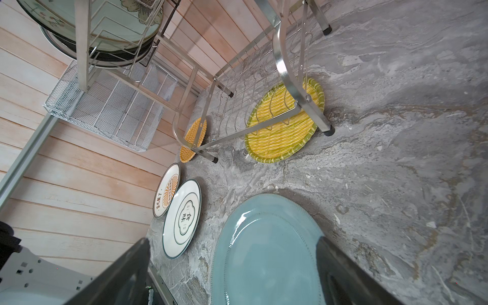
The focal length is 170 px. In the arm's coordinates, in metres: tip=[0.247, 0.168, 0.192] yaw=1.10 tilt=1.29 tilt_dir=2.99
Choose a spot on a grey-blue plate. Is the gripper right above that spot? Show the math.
Grey-blue plate: at (265, 258)
Going straight down, the gripper lands at: (349, 270)
Error right in the image ≈ -0.109 m
Error up in the image ≈ 0.023 m
Image right, in the arm's axes = (cos(yaw), sin(yaw)) = (cos(1.10), sin(1.10)) = (0.454, 0.891)
Image up, in the arm's axes = (-sin(yaw), cos(yaw)) = (-0.891, 0.454)
Move = error right * image right + error up * image up = -0.109 * (0.454, 0.891) + 0.023 * (-0.891, 0.454) = (-0.070, -0.087) m
Goal = tip + move = (0.247, 0.168) + (-0.070, -0.087) = (0.177, 0.081) m
Length of the move = sqrt((-0.070)^2 + (-0.087)^2) = 0.112 m
Lined up (within 0.02 m)? 0.112 >= 0.02, so no
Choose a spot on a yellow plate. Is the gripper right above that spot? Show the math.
Yellow plate: at (277, 141)
Going straight down, the gripper lands at: (349, 270)
Error right in the image ≈ -0.043 m
Error up in the image ≈ 0.200 m
Image right, in the arm's axes = (cos(yaw), sin(yaw)) = (cos(1.10), sin(1.10)) = (0.454, 0.891)
Image up, in the arm's axes = (-sin(yaw), cos(yaw)) = (-0.891, 0.454)
Move = error right * image right + error up * image up = -0.043 * (0.454, 0.891) + 0.200 * (-0.891, 0.454) = (-0.198, 0.052) m
Goal = tip + move = (0.247, 0.168) + (-0.198, 0.052) = (0.049, 0.220) m
Length of the move = sqrt((-0.198)^2 + 0.052^2) = 0.205 m
Lined up (within 0.02 m)? 0.205 >= 0.02, so no
